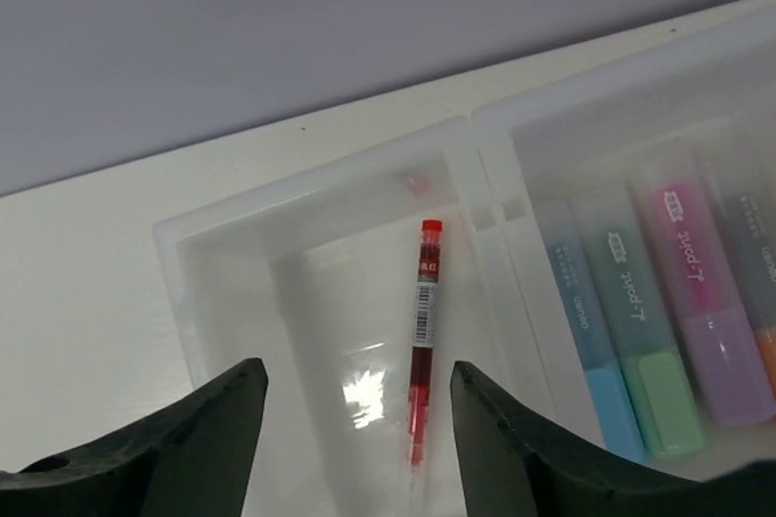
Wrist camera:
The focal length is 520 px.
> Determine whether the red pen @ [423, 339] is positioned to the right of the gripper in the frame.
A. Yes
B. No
A. Yes
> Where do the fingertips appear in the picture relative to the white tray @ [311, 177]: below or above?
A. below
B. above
A. below
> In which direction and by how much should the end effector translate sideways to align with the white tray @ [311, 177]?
Left: 0.7 in.
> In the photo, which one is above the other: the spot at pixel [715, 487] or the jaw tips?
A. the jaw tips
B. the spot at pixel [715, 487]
A. the jaw tips
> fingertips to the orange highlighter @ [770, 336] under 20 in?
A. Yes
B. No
A. Yes
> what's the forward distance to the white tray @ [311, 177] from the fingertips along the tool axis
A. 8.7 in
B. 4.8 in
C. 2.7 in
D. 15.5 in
C. 2.7 in
